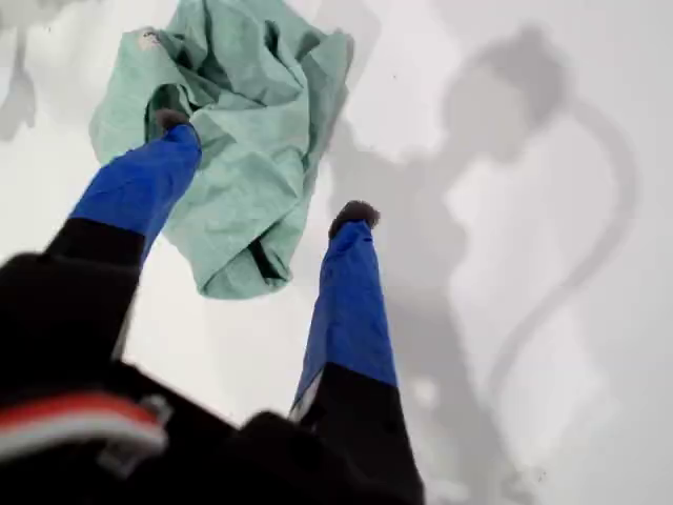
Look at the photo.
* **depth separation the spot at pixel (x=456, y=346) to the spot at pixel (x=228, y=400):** 8.0cm.
